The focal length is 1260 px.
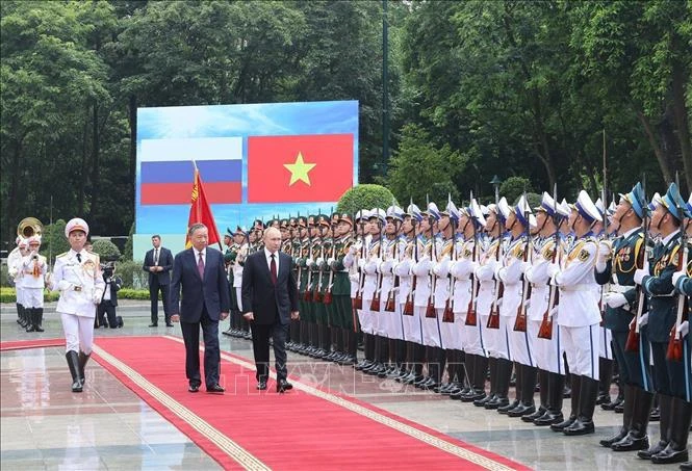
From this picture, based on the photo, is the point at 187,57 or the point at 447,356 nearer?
the point at 447,356

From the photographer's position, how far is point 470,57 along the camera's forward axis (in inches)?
1355

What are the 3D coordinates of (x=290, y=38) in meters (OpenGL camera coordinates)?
(-1.98, 7.07, -45.19)

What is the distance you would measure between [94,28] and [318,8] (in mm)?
8664

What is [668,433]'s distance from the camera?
8883 millimetres

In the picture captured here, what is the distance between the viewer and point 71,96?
45.2 m

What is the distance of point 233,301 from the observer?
74.1 ft

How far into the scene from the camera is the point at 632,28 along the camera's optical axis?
26609 mm

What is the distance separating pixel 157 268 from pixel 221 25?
73.9 feet

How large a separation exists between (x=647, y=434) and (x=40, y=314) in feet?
53.5

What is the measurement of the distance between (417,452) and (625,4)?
19071 millimetres

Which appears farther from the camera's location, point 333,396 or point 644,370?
point 333,396

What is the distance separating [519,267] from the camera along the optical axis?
1125cm

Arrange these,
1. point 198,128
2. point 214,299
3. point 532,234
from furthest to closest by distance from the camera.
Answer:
1. point 198,128
2. point 214,299
3. point 532,234

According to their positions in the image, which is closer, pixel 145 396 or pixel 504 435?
pixel 504 435

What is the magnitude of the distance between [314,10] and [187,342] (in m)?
34.1

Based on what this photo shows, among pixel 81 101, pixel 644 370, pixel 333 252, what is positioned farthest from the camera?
pixel 81 101

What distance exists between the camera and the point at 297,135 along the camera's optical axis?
33.5 m

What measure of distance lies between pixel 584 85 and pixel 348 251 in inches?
630

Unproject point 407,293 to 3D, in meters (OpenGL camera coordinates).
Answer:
(0.68, -0.65, -13.94)

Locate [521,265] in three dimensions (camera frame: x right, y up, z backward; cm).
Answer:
(157, -27, -1124)

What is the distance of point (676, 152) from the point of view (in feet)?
102

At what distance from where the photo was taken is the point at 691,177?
2788 cm
